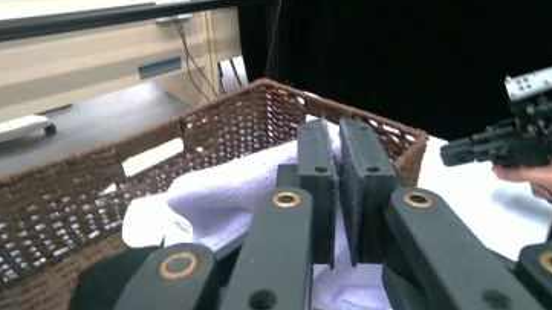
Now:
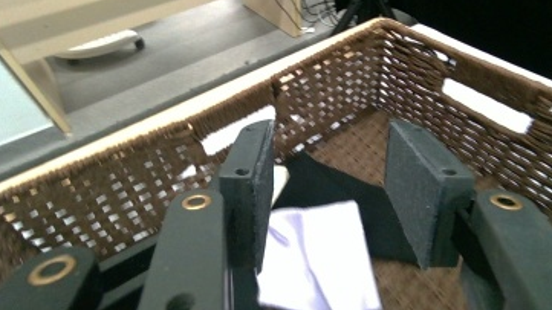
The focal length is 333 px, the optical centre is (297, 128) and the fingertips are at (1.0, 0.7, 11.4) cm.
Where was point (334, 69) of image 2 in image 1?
[228, 113]
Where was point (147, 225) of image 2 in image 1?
[69, 237]
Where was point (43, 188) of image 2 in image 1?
out of view
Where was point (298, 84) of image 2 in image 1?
[201, 123]
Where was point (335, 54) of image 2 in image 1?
[228, 102]
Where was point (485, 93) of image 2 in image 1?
[328, 120]
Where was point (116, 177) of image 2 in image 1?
[48, 189]
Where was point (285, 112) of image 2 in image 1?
[191, 144]
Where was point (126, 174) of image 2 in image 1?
[56, 187]
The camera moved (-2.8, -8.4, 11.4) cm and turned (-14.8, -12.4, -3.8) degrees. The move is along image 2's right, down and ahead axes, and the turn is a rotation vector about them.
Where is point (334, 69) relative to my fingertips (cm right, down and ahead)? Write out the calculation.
Match in image 1: (228, 113)
Lens distortion: small
With the camera's turn undone = (228, 113) rotated by (14.8, 12.4, 3.8) degrees = (304, 22)
Shift in y = 22 − 69 = -47 px
Pixels from centre = 22 − 128 = -106 px
Depth = (focal length × move down − pixels from centre × move ahead) / shift = (333 × (-8.4) − (-106) × 11.4) / (-47) = (-2797.2 − (-1208.4)) / (-47) = -1588.8 / (-47) = 33.8 cm
Right of the camera = (x − centre x) × depth / focal length = (334 − 297) × 33.8 / 333 = 3.8 cm
Down from the camera = (y − centre y) × depth / focal length = (69 − 128) × 33.8 / 333 = -6.0 cm
From the fingertips = (right, down, depth) − fingertips = (3.8, -6.0, 33.8) − (1.0, 0.7, 11.4) = (2.8, -6.7, 22.4) cm
Between the fingers? no
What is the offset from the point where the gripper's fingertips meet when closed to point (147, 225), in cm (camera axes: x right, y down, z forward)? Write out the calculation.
Match in image 1: (69, 237)
Lens distortion: small
With the camera's turn undone = (69, 237) rotated by (14.8, 12.4, 3.8) degrees = (166, 130)
Shift in y = 130 − 225 = -95 px
Pixels from centre = 130 − 128 = 2 px
Depth = (focal length × move down − pixels from centre × move ahead) / shift = (333 × (-8.4) − 2 × 11.4) / (-95) = (-2797.2 − 22.8) / (-95) = -2820 / (-95) = 29.7 cm
Right of the camera = (x − centre x) × depth / focal length = (147 − 297) × 29.7 / 333 = -13.4 cm
Down from the camera = (y − centre y) × depth / focal length = (225 − 128) × 29.7 / 333 = 8.7 cm
From the fingertips = (right, down, depth) − fingertips = (-13.4, 8.7, 29.7) − (1.0, 0.7, 11.4) = (-14.4, 8.0, 18.3) cm
Between the fingers? no
